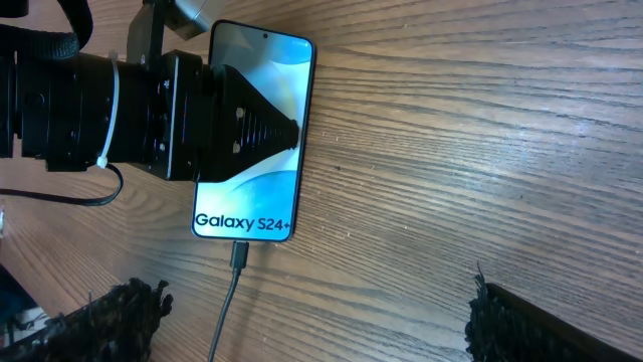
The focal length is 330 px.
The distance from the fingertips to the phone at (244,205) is 6.6 inches.
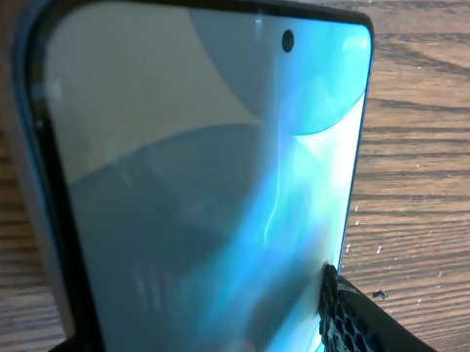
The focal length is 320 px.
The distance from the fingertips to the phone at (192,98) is 2.3 inches.
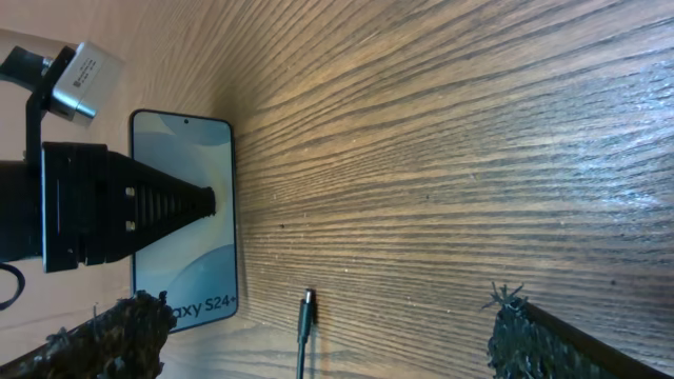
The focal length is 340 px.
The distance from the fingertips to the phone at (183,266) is 7.4 inches.
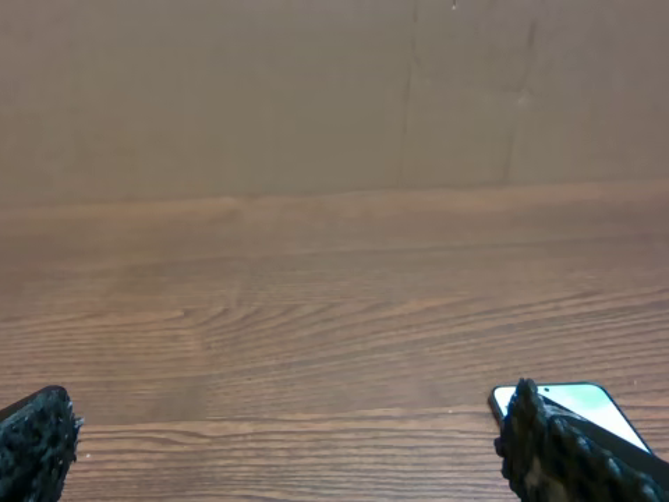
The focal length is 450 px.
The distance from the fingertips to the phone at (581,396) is 10.9 inches.
